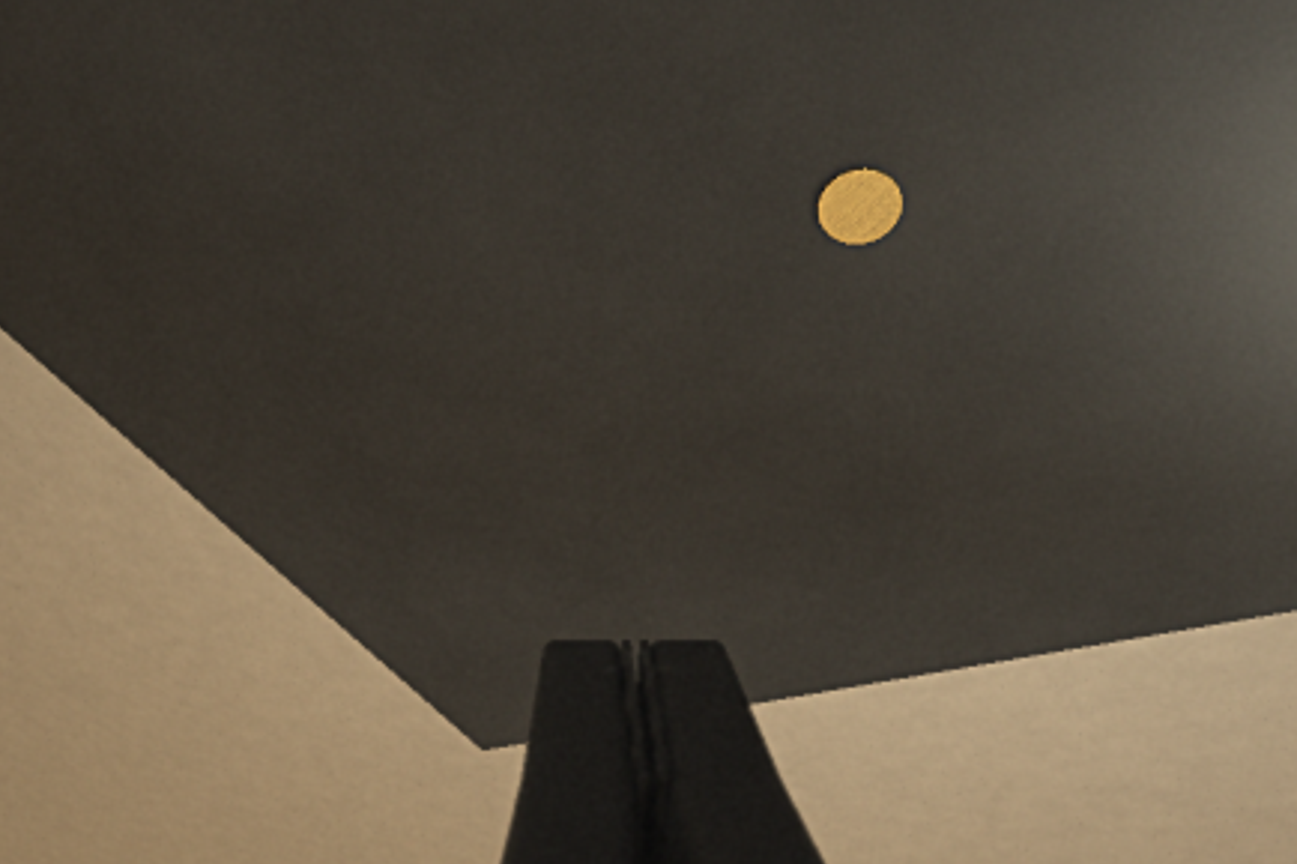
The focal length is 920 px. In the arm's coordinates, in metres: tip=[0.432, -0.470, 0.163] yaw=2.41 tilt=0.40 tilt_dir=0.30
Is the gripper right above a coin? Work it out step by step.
Coin: pixel (859, 204)
Spot straight below the gripper: (748, 59)
Error right in the image ≈ 0.040 m
Error up in the image ≈ -0.040 m
Image right, in the arm's axes = (cos(yaw), sin(yaw)) = (cos(2.41), sin(2.41)) = (-0.744, 0.668)
Image up, in the arm's axes = (-sin(yaw), cos(yaw)) = (-0.668, -0.744)
Move = error right × image right + error up × image up = 0.040 × (-0.744, 0.668) + (-0.040) × (-0.668, -0.744) = (-0.003, 0.056) m
Goal = tip + move = (0.432, -0.470) + (-0.003, 0.056) = (0.429, -0.414) m
Length of the move = √((-0.003)² + 0.056²) = 0.056 m
Lined up (within 0.02 m)? 0.056 ≥ 0.02, so no
